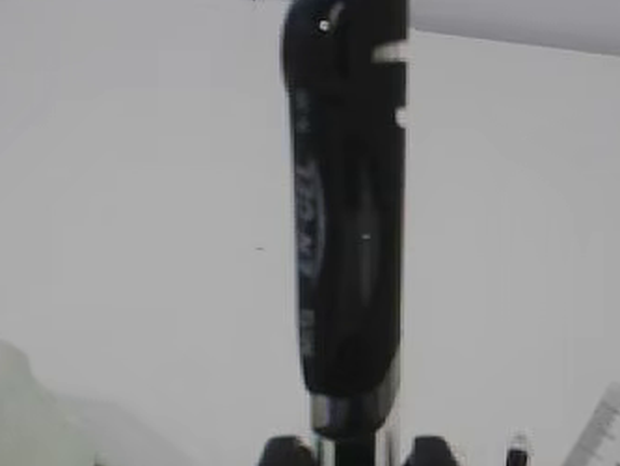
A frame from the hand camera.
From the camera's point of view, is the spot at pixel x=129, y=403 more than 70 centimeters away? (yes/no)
No
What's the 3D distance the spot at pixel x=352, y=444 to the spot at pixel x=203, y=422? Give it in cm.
29.3 centimeters
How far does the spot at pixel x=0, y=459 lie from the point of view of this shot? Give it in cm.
32.7 centimeters
